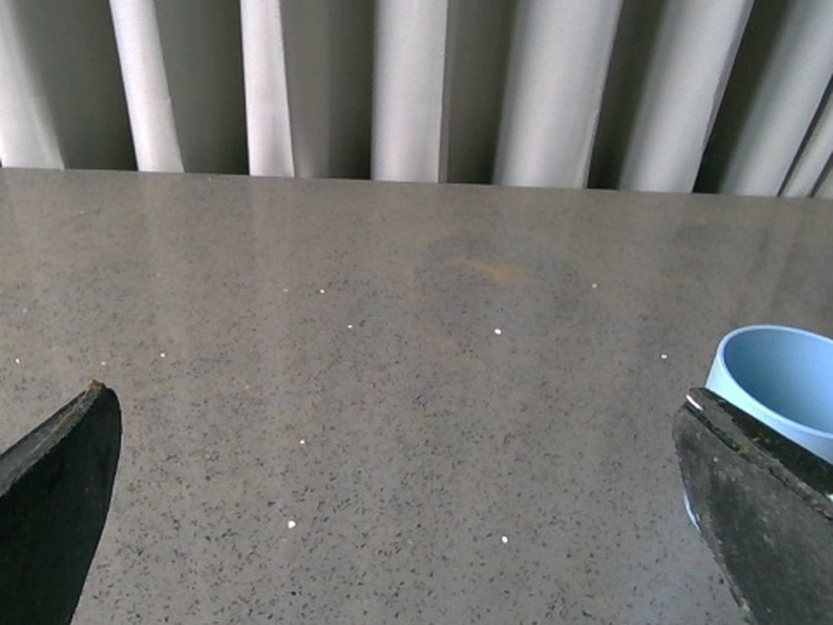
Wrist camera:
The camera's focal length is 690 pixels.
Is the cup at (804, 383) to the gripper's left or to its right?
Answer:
Right.
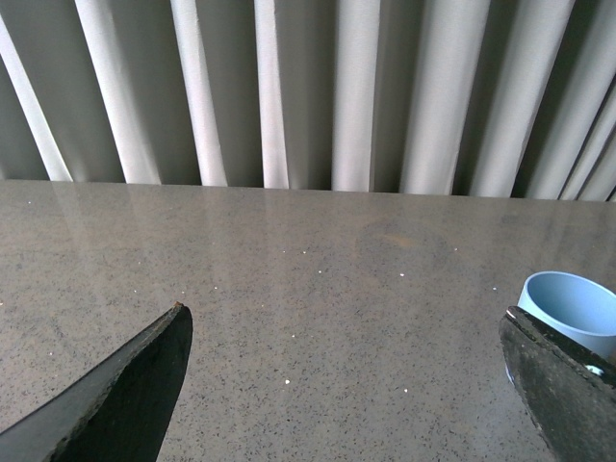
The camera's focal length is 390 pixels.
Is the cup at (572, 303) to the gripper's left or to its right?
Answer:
Right.
